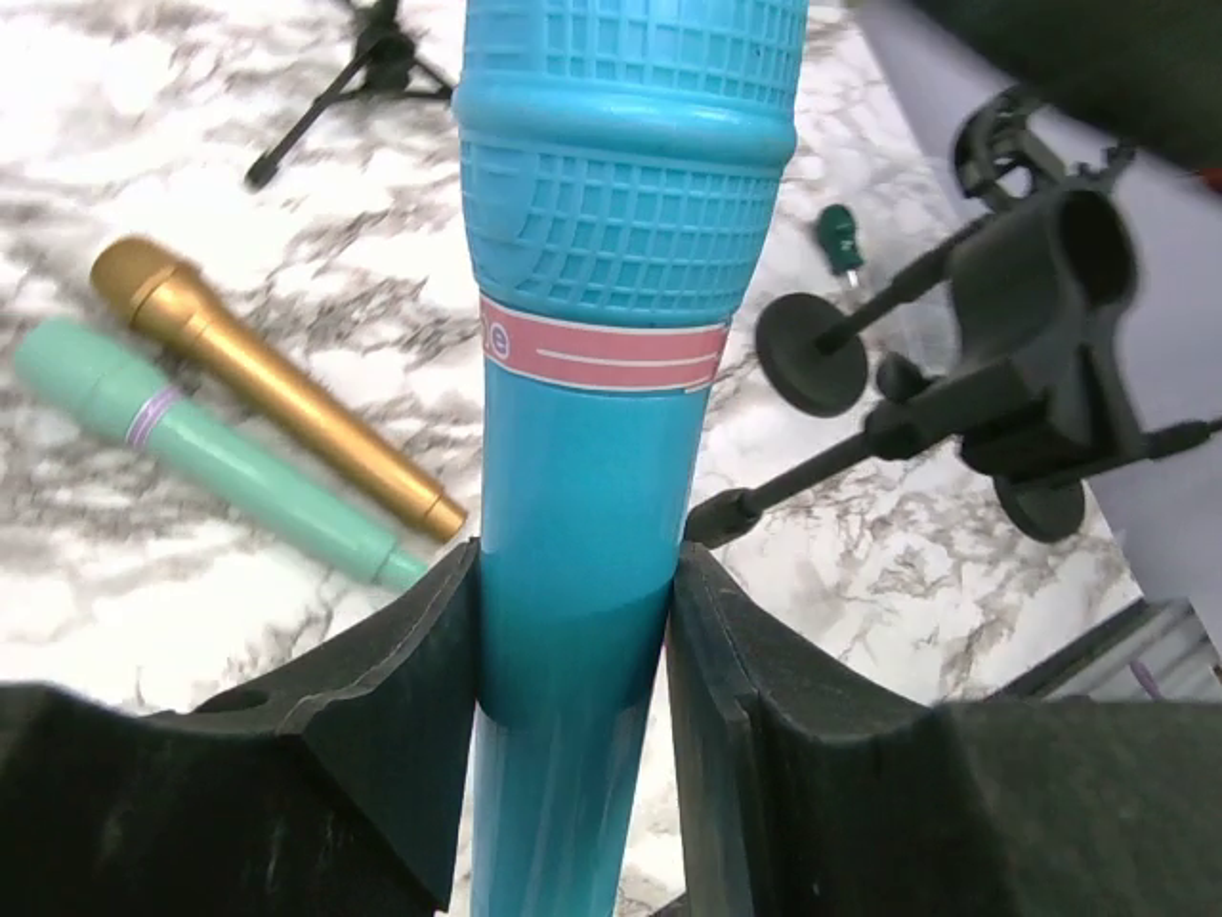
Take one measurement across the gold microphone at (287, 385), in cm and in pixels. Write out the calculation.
Physical size: about 22.9 cm
Opposite edges: (101, 252), (464, 512)
Size in the image = sqrt((464 - 101)^2 + (512 - 252)^2) = 447 px
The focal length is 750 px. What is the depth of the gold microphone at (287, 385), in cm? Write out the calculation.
Depth = focal length * physical size / size in the image = 750 * 22.9 / 447 = 38.4 cm
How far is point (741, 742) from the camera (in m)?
0.068
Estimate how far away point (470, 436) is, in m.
0.477
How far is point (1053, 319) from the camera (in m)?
0.212
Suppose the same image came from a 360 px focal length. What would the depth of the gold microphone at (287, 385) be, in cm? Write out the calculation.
Depth = focal length * physical size / size in the image = 360 * 22.9 / 447 = 18.4 cm
